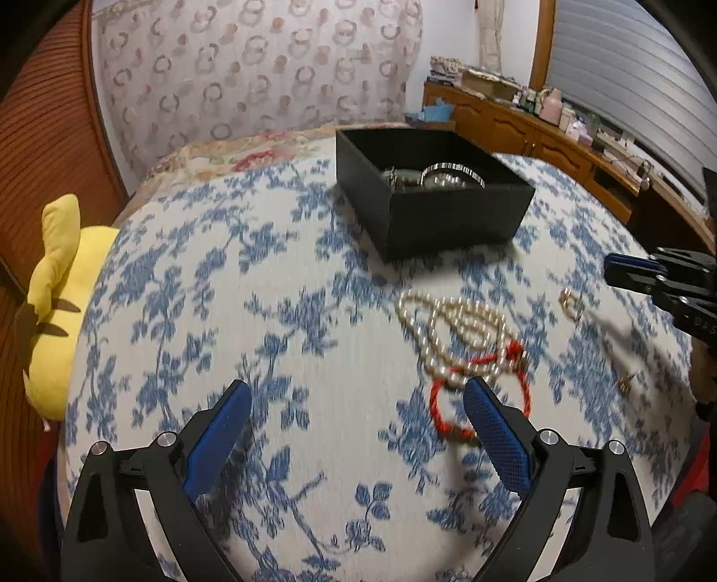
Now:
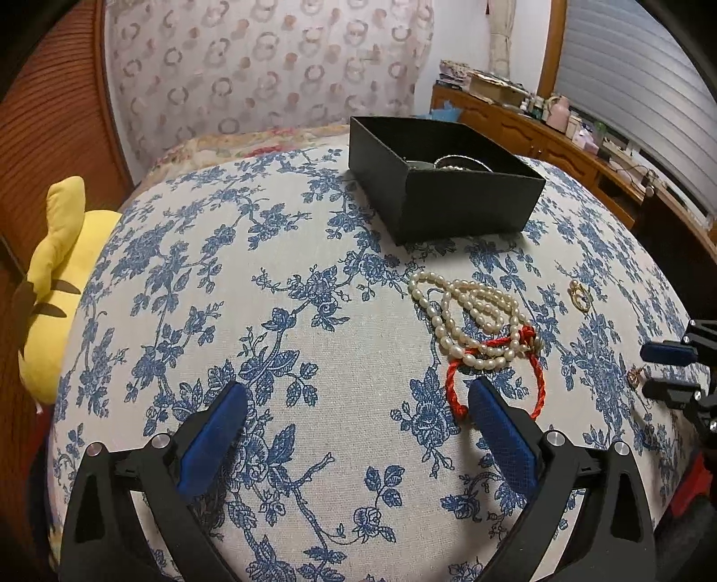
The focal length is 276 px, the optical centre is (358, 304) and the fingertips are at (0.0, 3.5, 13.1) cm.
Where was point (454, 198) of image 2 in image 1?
[440, 215]
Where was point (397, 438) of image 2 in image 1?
[385, 457]
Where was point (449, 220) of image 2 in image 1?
[436, 235]
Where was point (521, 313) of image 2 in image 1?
[509, 328]
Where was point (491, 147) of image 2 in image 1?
[480, 157]
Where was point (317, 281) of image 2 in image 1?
[306, 305]
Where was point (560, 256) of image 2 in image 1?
[551, 263]
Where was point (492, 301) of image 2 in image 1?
[479, 317]
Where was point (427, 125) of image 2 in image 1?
[415, 135]
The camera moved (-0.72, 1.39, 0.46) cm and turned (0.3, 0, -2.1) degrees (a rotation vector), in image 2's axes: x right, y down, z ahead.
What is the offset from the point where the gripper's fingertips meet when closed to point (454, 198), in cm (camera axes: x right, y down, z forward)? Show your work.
Match in image 1: (440, 215)
Lens distortion: too large to triangulate
Depth by eye ≈ 16.0 cm
Right of the camera ≈ 6.2 cm
Down from the camera ≈ -6.8 cm
Offset = (right, down, depth) - fingertips = (6.2, -6.8, 16.0) - (0.0, 3.5, 13.1) = (6.2, -10.3, 2.9) cm
Between the fingers? no
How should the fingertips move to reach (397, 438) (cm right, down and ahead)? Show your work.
Match in image 1: (385, 457)
Lens distortion: too large to triangulate
Depth by eye ≈ 10.8 cm
Right of the camera ≈ 1.7 cm
Down from the camera ≈ 5.8 cm
Offset = (right, down, depth) - fingertips = (1.7, 5.8, 10.8) - (0.0, 3.5, 13.1) = (1.7, 2.3, -2.3) cm
Between the fingers? maybe
